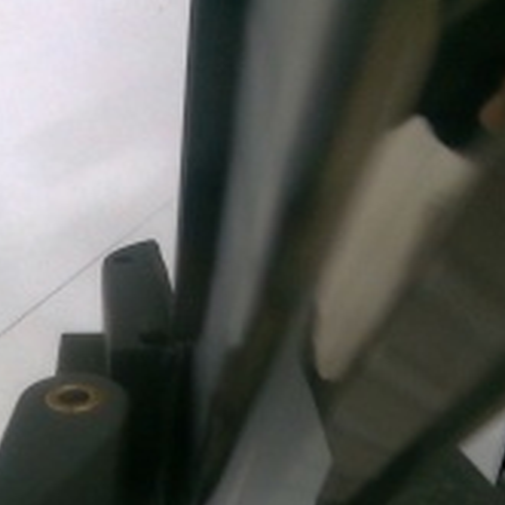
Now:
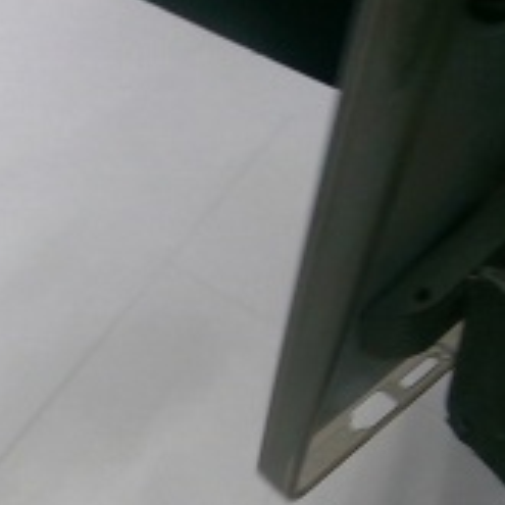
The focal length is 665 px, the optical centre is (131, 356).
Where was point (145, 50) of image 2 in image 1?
out of view
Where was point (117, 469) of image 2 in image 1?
hidden
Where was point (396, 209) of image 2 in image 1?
moved
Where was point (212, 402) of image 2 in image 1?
hidden
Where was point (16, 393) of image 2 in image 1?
out of view
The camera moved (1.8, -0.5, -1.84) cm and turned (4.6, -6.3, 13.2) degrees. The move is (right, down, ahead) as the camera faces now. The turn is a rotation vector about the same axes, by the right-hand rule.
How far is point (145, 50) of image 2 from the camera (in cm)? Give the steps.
In image 1: out of view, so can't triangulate
Depth ≈ 45.2 cm
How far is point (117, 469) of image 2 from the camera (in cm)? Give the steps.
In image 1: hidden, so can't triangulate
Depth ≈ 24.8 cm
